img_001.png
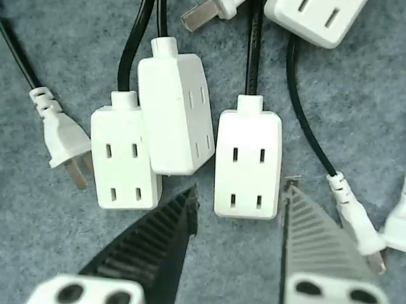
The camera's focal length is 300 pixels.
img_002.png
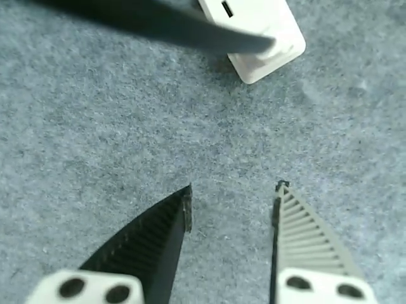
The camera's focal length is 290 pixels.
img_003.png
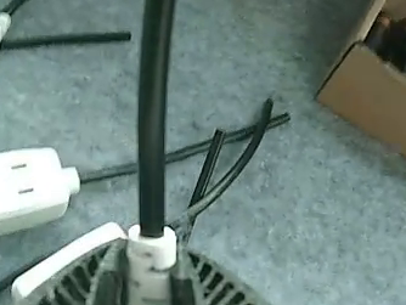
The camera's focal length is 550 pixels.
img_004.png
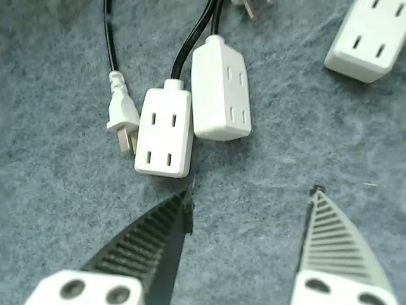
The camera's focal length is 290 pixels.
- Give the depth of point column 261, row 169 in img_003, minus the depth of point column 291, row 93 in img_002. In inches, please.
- 6.1 inches
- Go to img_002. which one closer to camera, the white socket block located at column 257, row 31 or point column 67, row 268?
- The white socket block located at column 257, row 31
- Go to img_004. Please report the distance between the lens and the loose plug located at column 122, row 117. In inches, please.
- ~6.5 inches
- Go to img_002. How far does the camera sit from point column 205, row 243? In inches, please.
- ~7.1 inches
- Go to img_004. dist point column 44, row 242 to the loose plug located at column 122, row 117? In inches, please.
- ~4.2 inches
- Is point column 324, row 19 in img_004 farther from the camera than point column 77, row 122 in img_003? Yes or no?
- No
